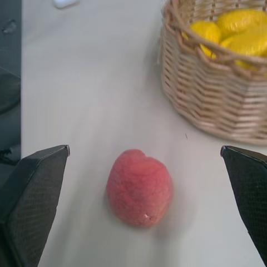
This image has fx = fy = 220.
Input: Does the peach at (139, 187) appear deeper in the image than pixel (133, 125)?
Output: no
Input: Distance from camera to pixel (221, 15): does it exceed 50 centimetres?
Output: no
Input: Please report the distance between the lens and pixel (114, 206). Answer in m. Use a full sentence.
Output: In camera coordinates, pixel (114, 206) has a depth of 0.17 metres.
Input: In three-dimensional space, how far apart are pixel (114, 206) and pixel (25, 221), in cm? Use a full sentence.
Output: The estimated distance from pixel (25, 221) to pixel (114, 206) is 12 centimetres.
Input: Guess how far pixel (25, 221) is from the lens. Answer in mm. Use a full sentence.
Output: Pixel (25, 221) lies at roughly 60 millimetres from the camera.
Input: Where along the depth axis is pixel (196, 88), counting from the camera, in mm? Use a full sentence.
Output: Relative to the camera, pixel (196, 88) sits at a depth of 213 millimetres.
